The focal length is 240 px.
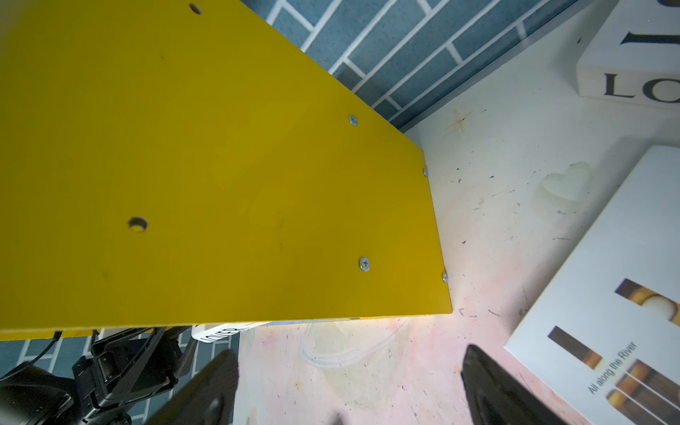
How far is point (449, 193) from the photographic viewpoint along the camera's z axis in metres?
0.293

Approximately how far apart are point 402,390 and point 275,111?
30.9 centimetres

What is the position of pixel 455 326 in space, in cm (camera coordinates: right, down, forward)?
(11.8, 10.4, 25.7)

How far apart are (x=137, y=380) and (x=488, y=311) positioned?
367 mm

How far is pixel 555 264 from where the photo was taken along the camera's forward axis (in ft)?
0.683

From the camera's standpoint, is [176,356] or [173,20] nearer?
[173,20]

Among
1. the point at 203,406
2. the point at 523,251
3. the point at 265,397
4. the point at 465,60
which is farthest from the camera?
the point at 265,397

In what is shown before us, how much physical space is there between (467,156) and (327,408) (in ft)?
1.281

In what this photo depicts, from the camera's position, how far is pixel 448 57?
0.981ft

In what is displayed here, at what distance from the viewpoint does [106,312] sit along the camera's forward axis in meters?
0.084

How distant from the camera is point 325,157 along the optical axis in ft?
0.613

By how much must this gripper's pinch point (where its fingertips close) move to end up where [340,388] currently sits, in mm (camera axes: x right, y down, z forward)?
(-8, 180, 262)

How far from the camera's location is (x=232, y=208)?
12.6cm

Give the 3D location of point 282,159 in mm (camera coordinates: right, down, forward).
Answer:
(-42, -39, 158)

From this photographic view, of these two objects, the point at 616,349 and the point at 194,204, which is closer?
the point at 194,204

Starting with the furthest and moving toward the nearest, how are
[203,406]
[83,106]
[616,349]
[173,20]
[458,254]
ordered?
1. [458,254]
2. [616,349]
3. [173,20]
4. [83,106]
5. [203,406]

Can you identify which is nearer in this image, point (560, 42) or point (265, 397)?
point (560, 42)

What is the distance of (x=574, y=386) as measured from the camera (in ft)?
0.554

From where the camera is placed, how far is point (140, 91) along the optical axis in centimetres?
11.2

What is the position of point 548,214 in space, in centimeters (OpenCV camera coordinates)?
(18.5, -0.7, 21.9)

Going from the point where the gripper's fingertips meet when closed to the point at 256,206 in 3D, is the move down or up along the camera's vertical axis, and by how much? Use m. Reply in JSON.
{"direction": "up", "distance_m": 0.059}

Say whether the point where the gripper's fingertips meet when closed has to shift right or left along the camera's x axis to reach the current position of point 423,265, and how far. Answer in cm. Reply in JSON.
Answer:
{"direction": "right", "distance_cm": 8.1}

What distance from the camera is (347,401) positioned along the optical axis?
0.342m

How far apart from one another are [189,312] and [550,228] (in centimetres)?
27.7

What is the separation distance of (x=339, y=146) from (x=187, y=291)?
149 millimetres

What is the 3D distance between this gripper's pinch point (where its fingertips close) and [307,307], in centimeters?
5.1

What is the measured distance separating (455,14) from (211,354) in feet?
2.664
